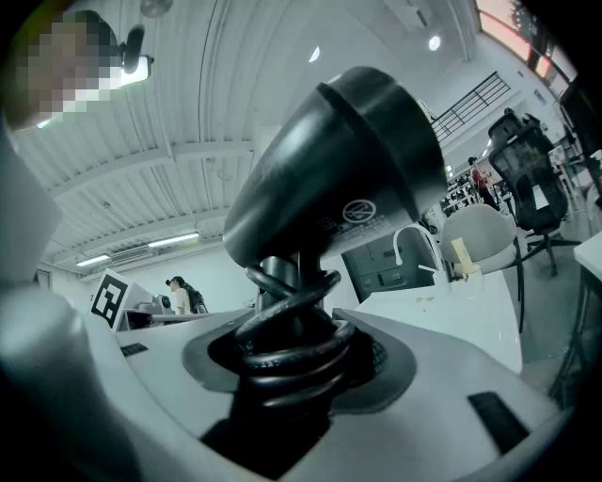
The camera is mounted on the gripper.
Query: Compare the depth of point (401, 270) and point (340, 293); which is closer to the camera?
[A] point (401, 270) [B] point (340, 293)
Result: [A]
Query: For this photo, is point (413, 231) or point (209, 243) closer to the camera?
[A] point (209, 243) [B] point (413, 231)
Result: [B]
Query: What's the z-distance of point (414, 263) from the camera?
[A] 41.7 in [B] 29.4 in
Result: [B]
Query: how far is point (340, 293) from point (229, 199) in real life
[A] 16.5 in [B] 31.8 in [C] 118.7 in [D] 61.4 in
Result: [C]
Query: Can you tell if point (183, 188) is closer to the camera than point (229, 199)?
[A] No [B] Yes
Result: [B]
